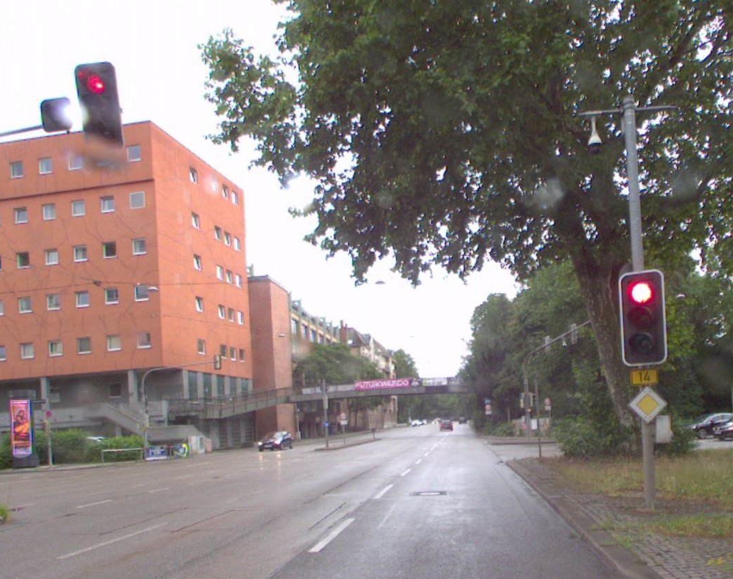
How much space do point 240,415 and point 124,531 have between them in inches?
2428

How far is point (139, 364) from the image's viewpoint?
58.7 metres

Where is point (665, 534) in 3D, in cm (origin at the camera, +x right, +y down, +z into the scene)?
(346, 275, 711)

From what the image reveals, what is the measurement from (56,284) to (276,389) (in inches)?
871

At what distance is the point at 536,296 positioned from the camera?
2296 inches

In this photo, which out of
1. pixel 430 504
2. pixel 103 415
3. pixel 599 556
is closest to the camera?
pixel 599 556

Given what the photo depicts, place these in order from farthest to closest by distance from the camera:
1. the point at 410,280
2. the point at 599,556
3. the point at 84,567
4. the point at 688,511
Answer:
the point at 410,280, the point at 688,511, the point at 84,567, the point at 599,556

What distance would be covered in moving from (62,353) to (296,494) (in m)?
52.1

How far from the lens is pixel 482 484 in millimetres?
15166

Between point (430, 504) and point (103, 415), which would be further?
point (103, 415)

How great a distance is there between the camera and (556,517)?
9533 mm

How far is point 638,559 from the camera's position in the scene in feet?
19.9

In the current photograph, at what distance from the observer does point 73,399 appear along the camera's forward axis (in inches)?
2501

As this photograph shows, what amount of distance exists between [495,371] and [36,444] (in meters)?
38.2

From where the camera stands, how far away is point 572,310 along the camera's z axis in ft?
185

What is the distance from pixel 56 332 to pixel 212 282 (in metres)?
14.5

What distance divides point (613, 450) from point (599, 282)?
18.5ft

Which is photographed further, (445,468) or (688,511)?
(445,468)

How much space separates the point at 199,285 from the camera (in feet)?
217

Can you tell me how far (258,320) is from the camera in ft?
266

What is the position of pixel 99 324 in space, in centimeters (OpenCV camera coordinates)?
(-2232, 330, 6040)

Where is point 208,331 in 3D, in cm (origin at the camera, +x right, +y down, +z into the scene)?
(-1476, 425, 6656)

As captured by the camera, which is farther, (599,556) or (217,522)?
(217,522)
